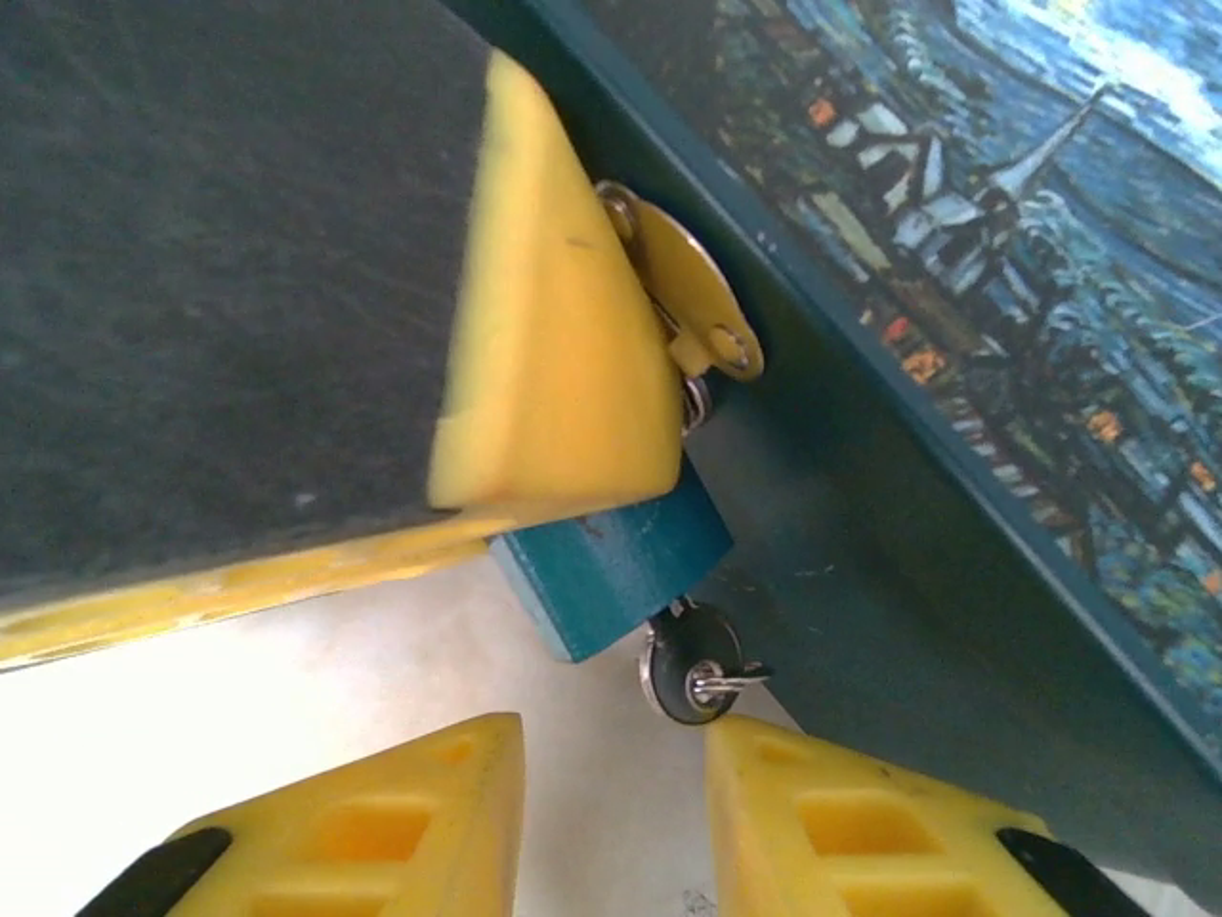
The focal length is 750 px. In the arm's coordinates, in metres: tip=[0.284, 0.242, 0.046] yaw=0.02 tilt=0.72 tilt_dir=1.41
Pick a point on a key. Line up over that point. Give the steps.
Key: pixel (692, 673)
Spot straight below the gripper: (581, 727)
Gap right in the picture ~ 0.009 m
Gap up in the picture ~ 0.009 m
Picture right, in the arm's axes = (cos(yaw), sin(yaw)) = (cos(0.02), sin(0.02)) = (1.000, 0.020)
Picture up, in the arm's axes = (-sin(yaw), cos(yaw)) = (-0.020, 1.000)
Move = gap right * picture right + gap up * picture up = 0.009 * (1.000, 0.020) + 0.009 * (-0.020, 1.000) = (0.009, 0.009) m
Target = tip + move = (0.284, 0.242) + (0.009, 0.009) = (0.293, 0.251) m
Length of the move = sqrt(0.009**2 + 0.009**2) = 0.013 m
Already lined up (within 0.02 m)? 0.013 < 0.02, so yes
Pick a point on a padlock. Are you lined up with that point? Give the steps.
Padlock: pixel (608, 568)
Spot straight below the gripper: (581, 727)
Gap right in the picture ~ -0.004 m
Gap up in the picture ~ 0.020 m
Picture right, in the arm's axes = (cos(yaw), sin(yaw)) = (cos(0.02), sin(0.02)) = (1.000, 0.020)
Picture up, in the arm's axes = (-sin(yaw), cos(yaw)) = (-0.020, 1.000)
Move = gap right * picture right + gap up * picture up = -0.004 * (1.000, 0.020) + 0.020 * (-0.020, 1.000) = (-0.004, 0.020) m
Target = tip + move = (0.284, 0.242) + (-0.004, 0.020) = (0.280, 0.262) m
Length of the move = sqrt((-0.004)**2 + 0.020**2) = 0.02040 m
Lined up (within 0.02 m)? 0.02040 >= 0.02, so no
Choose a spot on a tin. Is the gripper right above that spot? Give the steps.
Tin: pixel (955, 287)
Spot straight below the gripper: (581, 727)
Gap right in the picture ~ 0.028 m
Gap up in the picture ~ 0.045 m
Picture right, in the arm's axes = (cos(yaw), sin(yaw)) = (cos(0.02), sin(0.02)) = (1.000, 0.020)
Picture up, in the arm's axes = (-sin(yaw), cos(yaw)) = (-0.020, 1.000)
Move = gap right * picture right + gap up * picture up = 0.028 * (1.000, 0.020) + 0.045 * (-0.020, 1.000) = (0.027, 0.046) m
Target = tip + move = (0.284, 0.242) + (0.027, 0.046) = (0.311, 0.288) m
Length of the move = sqrt(0.027**2 + 0.046**2) = 0.053 m
Lined up (within 0.02 m)? 0.053 >= 0.02, so no
